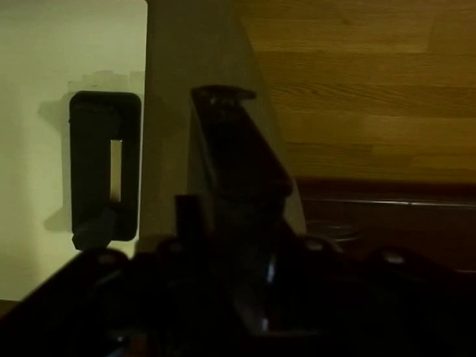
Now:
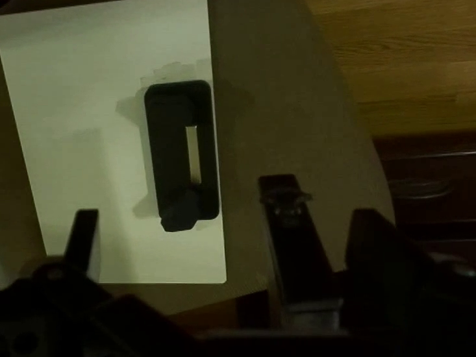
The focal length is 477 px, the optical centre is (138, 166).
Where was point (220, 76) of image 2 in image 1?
[152, 92]
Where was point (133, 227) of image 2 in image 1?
[42, 241]
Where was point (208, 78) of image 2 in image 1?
[139, 92]
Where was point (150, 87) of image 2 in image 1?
[78, 93]
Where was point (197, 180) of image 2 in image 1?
[117, 198]
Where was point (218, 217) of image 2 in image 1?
[134, 239]
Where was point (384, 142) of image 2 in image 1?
[306, 183]
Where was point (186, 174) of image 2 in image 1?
[106, 190]
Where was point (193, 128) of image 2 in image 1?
[118, 143]
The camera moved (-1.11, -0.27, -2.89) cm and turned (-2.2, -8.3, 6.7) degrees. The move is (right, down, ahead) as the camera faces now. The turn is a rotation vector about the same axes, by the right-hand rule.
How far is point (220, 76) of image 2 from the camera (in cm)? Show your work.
Same point in image 1: (152, 92)
Lens distortion: small
Corrected for the turn = (152, 92) rotated by (2.2, 8.3, -6.7) degrees = (212, 67)
Shift in y = 67 - 76 = -9 px, too small to triangulate
Estimated depth ≈ 42.4 cm
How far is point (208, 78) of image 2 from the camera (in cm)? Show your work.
Same point in image 1: (139, 92)
Lens distortion: small
Corrected for the turn = (139, 92) rotated by (2.2, 8.3, -6.7) degrees = (199, 69)
Shift in x = 199 - 208 = -9 px, too small to triangulate
Estimated depth ≈ 42.2 cm
